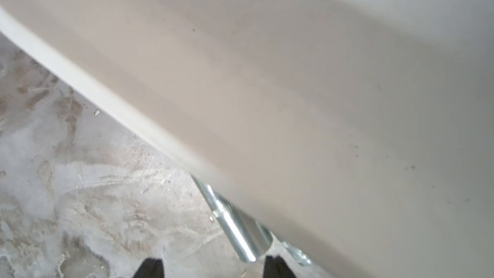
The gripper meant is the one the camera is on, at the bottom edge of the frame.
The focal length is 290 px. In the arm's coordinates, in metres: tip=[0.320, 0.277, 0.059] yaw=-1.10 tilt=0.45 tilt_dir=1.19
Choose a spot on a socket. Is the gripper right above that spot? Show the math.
Socket: at (232, 224)
Where the gripper would land: (236, 228)
Offset right in the image: about -0.001 m
Offset up in the image: about 0.002 m
Image right, in the arm's axes = (cos(yaw), sin(yaw)) = (cos(-1.10), sin(-1.10)) = (0.454, -0.891)
Image up, in the arm's axes = (-sin(yaw), cos(yaw)) = (0.891, 0.454)
Move = offset right * image right + offset up * image up = -0.001 * (0.454, -0.891) + 0.002 * (0.891, 0.454) = (0.001, 0.002) m
Target = tip + move = (0.320, 0.277) + (0.001, 0.002) = (0.321, 0.279) m
Length of the move = sqrt(0.001^2 + 0.002^2) = 0.002 m
Lined up (within 0.02 m)? 0.002 < 0.02, so yes
